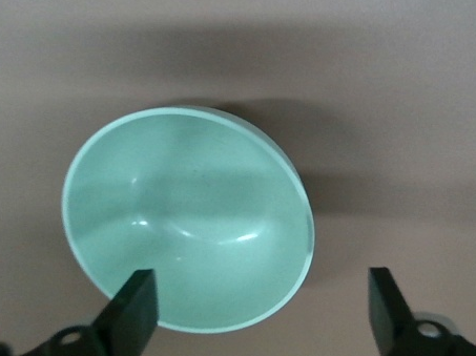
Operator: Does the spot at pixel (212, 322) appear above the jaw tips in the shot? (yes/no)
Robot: No
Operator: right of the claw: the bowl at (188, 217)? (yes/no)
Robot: No
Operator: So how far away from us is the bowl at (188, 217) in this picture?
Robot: 26.9 centimetres
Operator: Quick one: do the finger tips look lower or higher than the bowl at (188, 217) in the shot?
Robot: Lower
